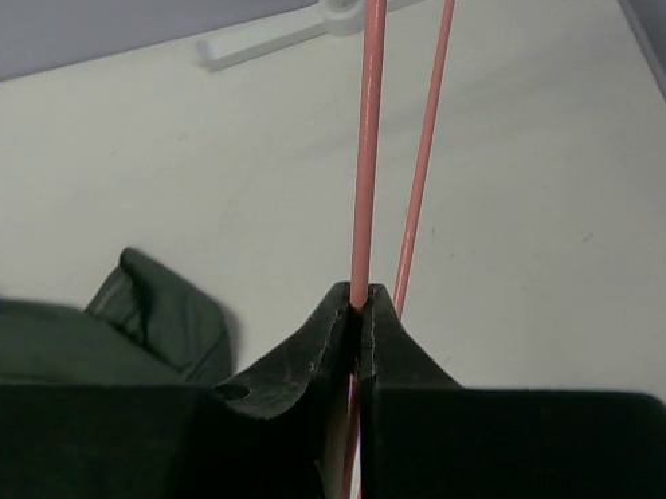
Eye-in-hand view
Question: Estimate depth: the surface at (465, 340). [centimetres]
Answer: 47.8 centimetres.

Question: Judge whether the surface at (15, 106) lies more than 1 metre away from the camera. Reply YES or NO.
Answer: NO.

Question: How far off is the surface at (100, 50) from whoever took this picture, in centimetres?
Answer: 67.1 centimetres.

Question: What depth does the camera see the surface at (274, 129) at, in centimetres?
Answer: 59.4 centimetres.

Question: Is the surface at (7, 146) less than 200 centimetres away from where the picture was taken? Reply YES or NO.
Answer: YES.

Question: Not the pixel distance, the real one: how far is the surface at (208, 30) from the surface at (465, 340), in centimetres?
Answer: 48.6 centimetres.

